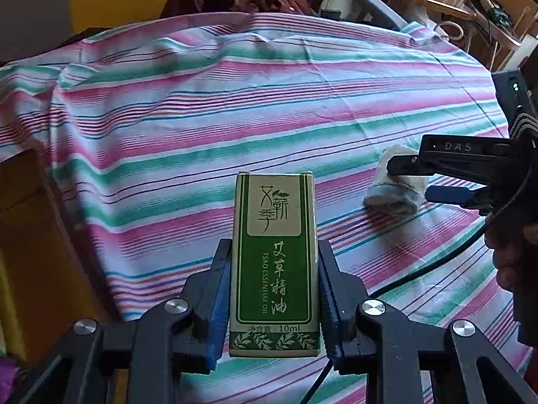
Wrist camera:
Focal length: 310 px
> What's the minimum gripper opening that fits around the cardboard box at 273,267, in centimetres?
3.0 centimetres
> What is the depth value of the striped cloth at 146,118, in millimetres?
284 millimetres
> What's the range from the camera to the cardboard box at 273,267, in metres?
0.104 metres
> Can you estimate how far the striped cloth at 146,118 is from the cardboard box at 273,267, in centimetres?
23.5 centimetres
